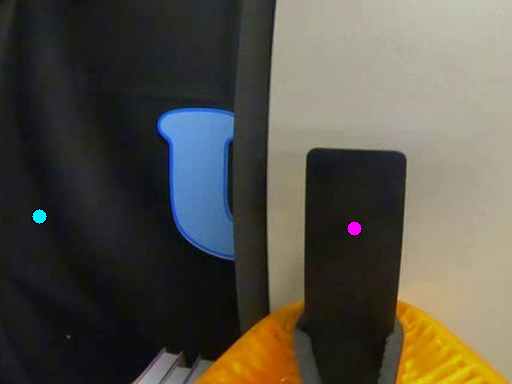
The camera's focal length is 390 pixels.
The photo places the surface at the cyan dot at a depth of 0.67 m.
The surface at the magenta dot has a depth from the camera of 0.11 m.
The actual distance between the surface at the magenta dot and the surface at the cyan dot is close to 0.73 m.
